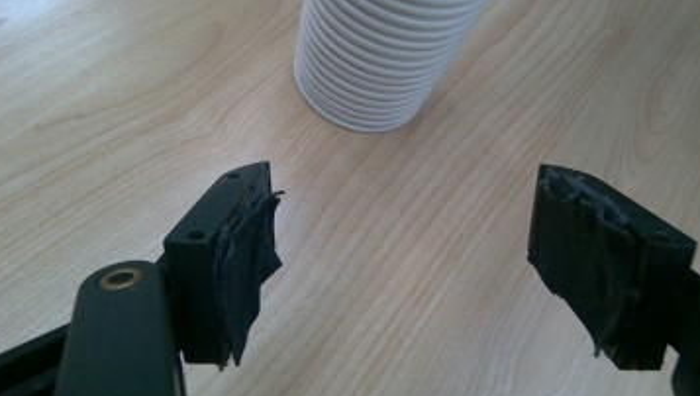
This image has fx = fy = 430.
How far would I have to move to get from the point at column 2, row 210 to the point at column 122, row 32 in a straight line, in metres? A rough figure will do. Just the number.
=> 0.10
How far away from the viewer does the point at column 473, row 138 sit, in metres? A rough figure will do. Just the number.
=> 0.23
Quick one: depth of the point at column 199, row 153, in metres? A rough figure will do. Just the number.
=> 0.19
